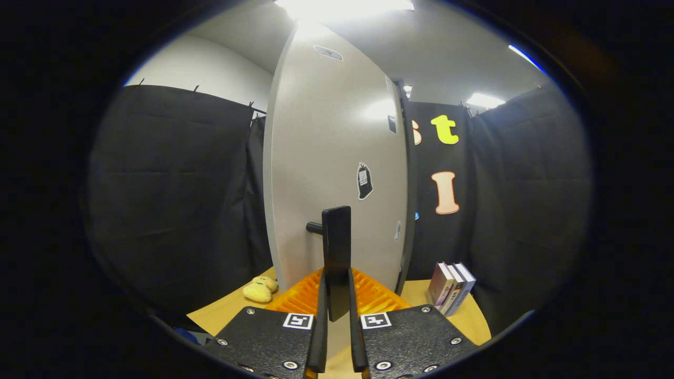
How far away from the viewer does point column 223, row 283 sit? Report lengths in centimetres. 81.9 centimetres
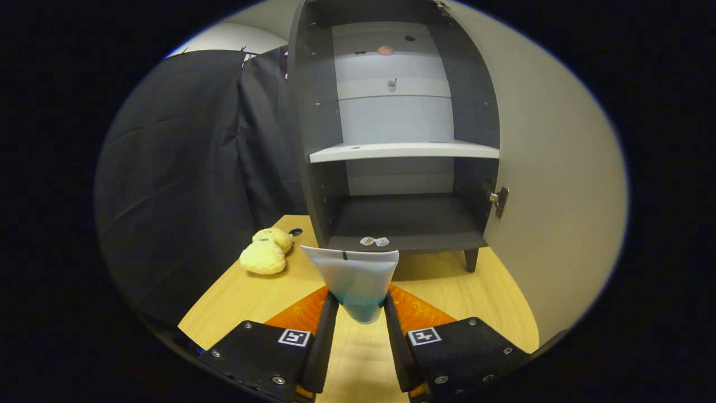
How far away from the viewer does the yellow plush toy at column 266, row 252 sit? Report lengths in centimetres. 40.1 centimetres
